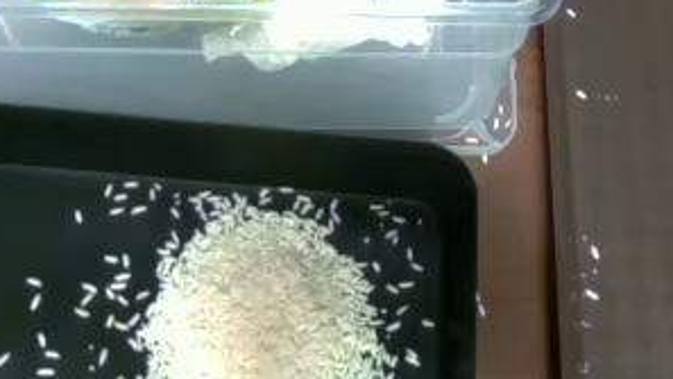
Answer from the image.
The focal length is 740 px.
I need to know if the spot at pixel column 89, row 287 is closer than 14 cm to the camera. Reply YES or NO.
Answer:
NO
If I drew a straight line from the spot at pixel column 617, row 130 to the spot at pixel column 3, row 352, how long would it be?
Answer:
About 31.2 cm.
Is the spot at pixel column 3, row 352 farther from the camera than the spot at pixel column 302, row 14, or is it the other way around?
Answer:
That's the spot at pixel column 3, row 352.
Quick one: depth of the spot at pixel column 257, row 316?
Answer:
That's 33.3 cm.
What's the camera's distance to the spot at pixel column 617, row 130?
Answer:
Roughly 37.9 cm from the viewpoint.
